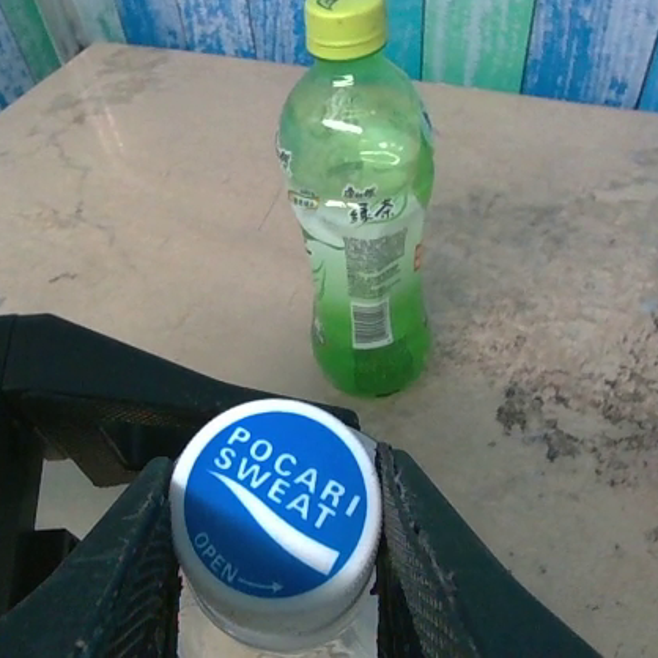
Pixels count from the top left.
On screen, is the green bottle at pixel (354, 139) positioned down or up compared with the yellow-green cap at pixel (343, 13)?
down

Keeping the yellow-green cap at pixel (343, 13) fixed, does the gripper need to slide rightward to come in line with it? Write 1 for yes and 0 for no.
1

Based on the image, should the gripper go right or left to line up with the green bottle at pixel (354, 139)?
right

